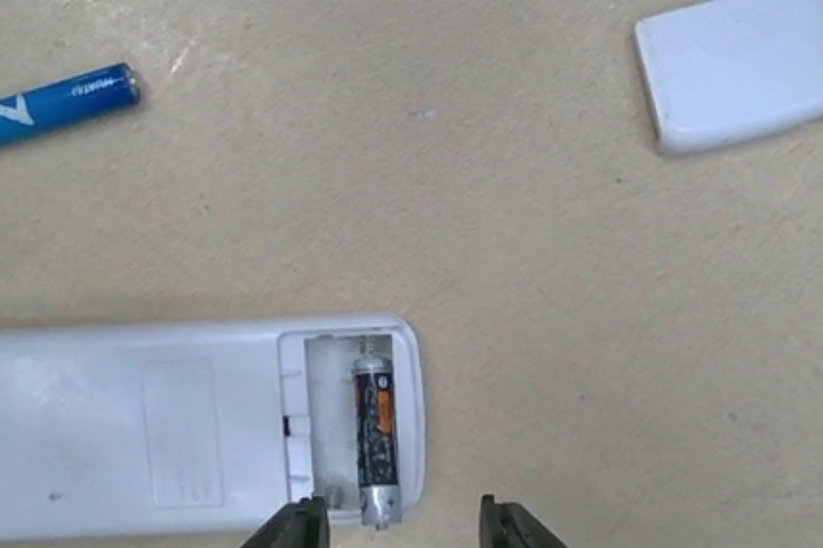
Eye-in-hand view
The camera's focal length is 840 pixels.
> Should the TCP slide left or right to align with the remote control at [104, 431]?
Left for the remote control at [104, 431].
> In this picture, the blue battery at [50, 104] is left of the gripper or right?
Easy: left.
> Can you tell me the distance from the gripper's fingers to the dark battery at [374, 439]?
My estimate: 61 mm.
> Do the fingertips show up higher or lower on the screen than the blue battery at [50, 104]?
In the camera image, the fingertips appear lower than the blue battery at [50, 104].
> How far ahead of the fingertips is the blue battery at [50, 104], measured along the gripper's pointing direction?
101 mm more.
